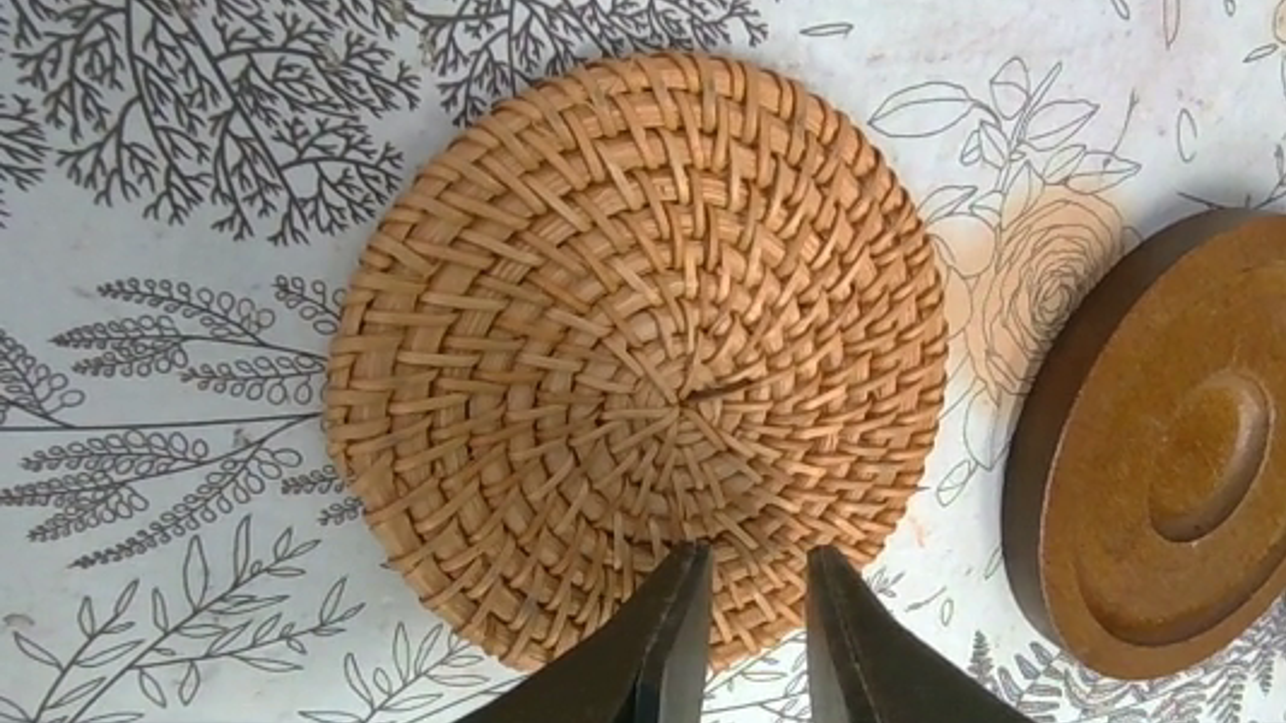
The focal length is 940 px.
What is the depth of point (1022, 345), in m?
0.18
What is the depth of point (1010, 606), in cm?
20.5
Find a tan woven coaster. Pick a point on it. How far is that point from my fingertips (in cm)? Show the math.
Where the fingertips would meet: at (753, 559), depth: about 14.9 cm
Tan woven coaster: at (644, 326), depth: about 13.7 cm
Forward = object depth - fingertip depth = 13.7 - 14.9 = -1.2 cm
Right of the fingertips: about -1.6 cm
Down from the fingertips: about -3.5 cm
Straight-line distance = sqrt(forward^2 + right^2 + down^2) = sqrt((-1.2)^2 + (-1.6)^2 + (-3.5)^2) = 4.0 cm
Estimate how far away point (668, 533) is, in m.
0.15
